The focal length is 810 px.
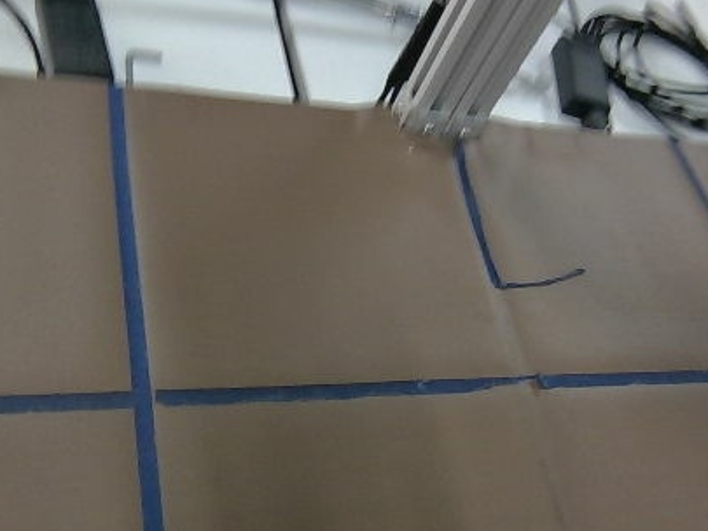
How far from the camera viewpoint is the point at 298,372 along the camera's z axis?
47.1 cm

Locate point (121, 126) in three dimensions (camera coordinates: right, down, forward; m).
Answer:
(-0.150, -0.090, 0.532)

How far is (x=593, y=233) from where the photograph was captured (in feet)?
2.059

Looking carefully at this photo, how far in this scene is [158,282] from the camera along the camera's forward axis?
1.558ft

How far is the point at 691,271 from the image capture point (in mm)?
641

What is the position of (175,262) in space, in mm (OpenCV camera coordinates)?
(-107, -1, 487)

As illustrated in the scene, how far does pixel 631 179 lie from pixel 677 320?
0.453 feet

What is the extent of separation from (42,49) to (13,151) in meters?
0.156

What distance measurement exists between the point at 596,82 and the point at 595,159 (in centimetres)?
18.6

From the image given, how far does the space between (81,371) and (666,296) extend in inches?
16.83

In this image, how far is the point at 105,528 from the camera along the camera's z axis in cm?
38.6

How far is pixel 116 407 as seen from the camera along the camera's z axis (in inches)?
16.65

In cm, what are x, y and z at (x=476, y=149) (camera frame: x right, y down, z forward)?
(9.5, -9.0, 63.5)

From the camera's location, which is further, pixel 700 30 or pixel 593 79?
pixel 700 30

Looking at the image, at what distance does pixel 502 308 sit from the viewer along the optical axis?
1.813 ft

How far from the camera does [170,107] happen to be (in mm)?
556

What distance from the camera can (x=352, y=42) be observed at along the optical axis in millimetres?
787

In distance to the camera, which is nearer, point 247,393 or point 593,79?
point 247,393

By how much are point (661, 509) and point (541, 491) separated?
0.086 m

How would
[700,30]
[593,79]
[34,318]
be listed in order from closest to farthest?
1. [34,318]
2. [593,79]
3. [700,30]

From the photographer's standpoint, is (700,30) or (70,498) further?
(700,30)

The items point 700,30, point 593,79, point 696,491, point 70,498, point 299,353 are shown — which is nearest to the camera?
point 70,498

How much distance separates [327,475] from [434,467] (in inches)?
2.60
